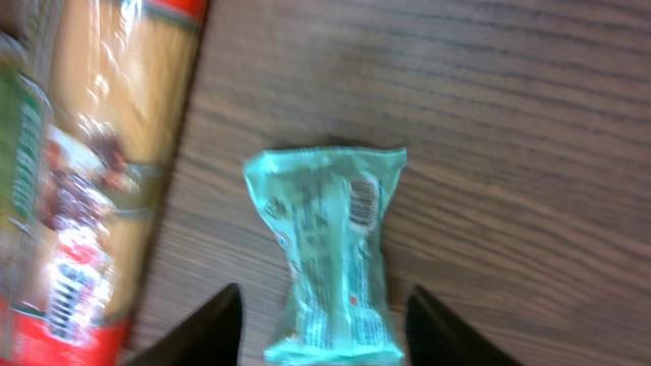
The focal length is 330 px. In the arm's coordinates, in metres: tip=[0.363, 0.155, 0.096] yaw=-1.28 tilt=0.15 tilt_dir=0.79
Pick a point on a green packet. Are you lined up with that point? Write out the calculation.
Green packet: at (321, 188)
Where the gripper would land: (333, 211)
Offset right in the picture ≈ -0.006 m
Offset up in the picture ≈ 0.010 m
Picture right, in the arm's axes = (cos(yaw), sin(yaw)) = (cos(-1.28), sin(-1.28)) = (0.287, -0.958)
Picture up, in the arm's axes = (-sin(yaw), cos(yaw)) = (0.958, 0.287)
Move = offset right · picture right + offset up · picture up = -0.006 · (0.287, -0.958) + 0.010 · (0.958, 0.287) = (0.008, 0.009) m
New position = tip + move = (0.363, 0.155) + (0.008, 0.009) = (0.371, 0.164) m
Distance to move = √(0.008² + 0.009²) = 0.012 m
Lined up (within 0.02 m)? 0.012 < 0.02, so yes
